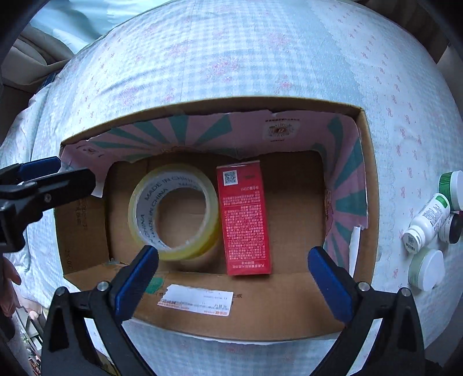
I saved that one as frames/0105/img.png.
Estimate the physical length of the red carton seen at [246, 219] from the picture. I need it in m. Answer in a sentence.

It measures roughly 0.100 m.

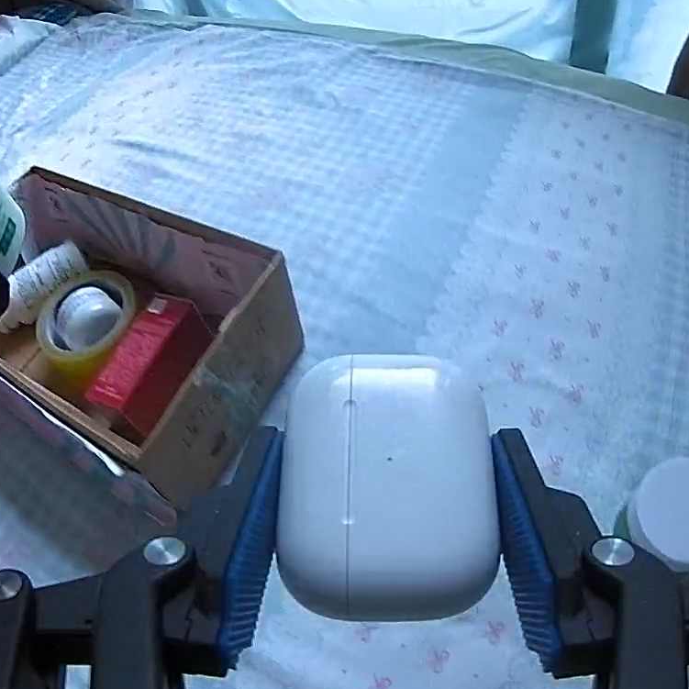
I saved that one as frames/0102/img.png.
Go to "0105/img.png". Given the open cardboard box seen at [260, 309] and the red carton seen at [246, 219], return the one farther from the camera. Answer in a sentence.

The red carton, it's more distant.

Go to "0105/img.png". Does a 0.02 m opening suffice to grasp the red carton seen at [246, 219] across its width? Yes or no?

no

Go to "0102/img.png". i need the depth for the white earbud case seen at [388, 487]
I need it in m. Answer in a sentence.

The depth is 0.098 m.

